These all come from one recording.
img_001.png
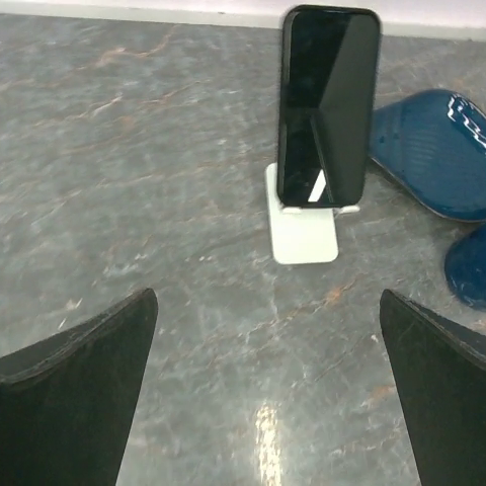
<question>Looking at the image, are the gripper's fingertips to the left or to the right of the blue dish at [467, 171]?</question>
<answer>left</answer>
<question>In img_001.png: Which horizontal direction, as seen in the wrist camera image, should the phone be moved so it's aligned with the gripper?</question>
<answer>left</answer>
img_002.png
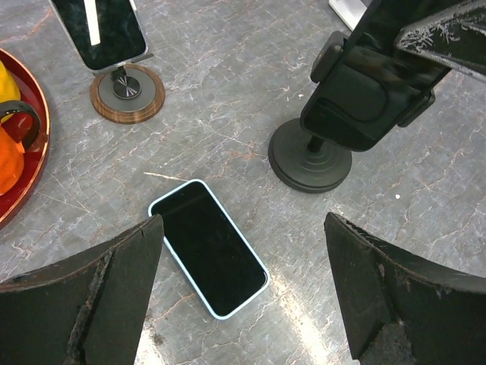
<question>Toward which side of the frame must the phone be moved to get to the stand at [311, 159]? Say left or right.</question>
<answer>right</answer>
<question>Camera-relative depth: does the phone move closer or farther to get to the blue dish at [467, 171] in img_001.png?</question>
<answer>farther</answer>
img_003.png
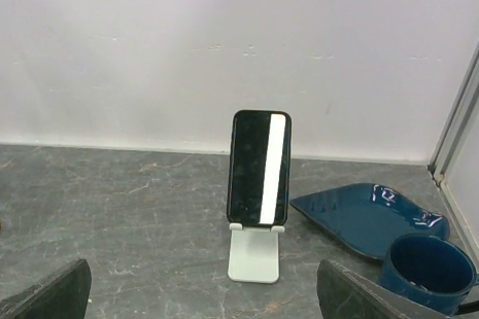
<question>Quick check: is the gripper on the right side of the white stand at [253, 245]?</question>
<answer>no</answer>
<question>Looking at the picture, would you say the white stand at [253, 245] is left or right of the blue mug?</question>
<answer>left</answer>
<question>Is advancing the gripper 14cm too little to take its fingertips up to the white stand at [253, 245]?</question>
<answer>yes</answer>
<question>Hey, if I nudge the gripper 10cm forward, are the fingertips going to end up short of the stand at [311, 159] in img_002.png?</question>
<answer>yes</answer>
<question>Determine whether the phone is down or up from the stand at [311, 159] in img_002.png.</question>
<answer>down</answer>
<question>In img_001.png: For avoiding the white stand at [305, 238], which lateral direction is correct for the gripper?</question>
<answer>left</answer>
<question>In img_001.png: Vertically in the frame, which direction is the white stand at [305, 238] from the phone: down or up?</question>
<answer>down</answer>
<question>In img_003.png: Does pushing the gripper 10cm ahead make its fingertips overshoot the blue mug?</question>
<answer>no</answer>
